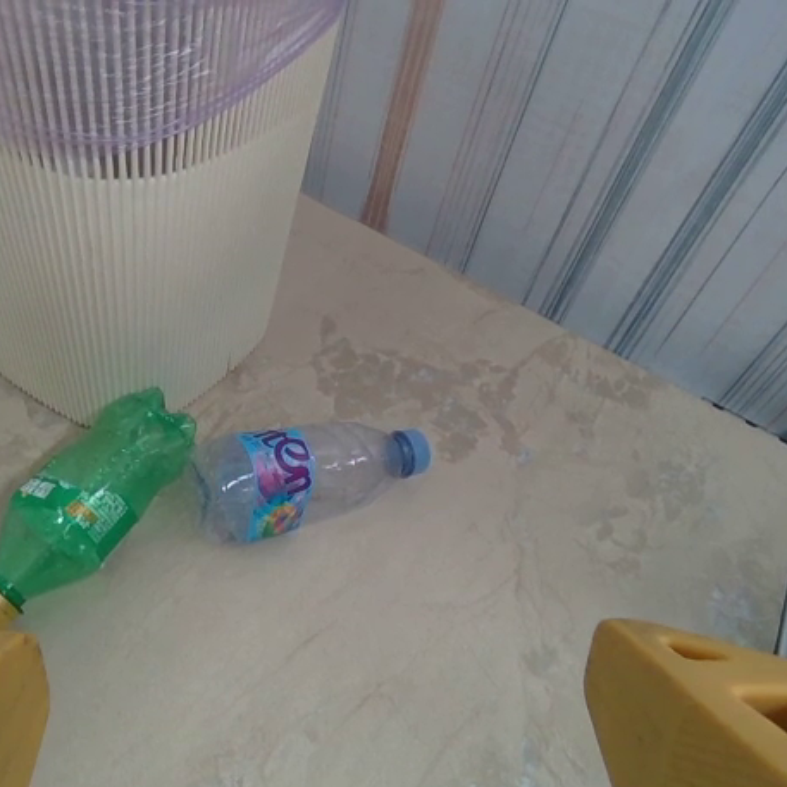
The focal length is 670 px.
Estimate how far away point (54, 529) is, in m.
0.351
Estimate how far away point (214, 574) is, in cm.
40.2
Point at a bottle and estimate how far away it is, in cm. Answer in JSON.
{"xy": [76, 508], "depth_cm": 35.6}
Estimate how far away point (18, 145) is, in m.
0.303
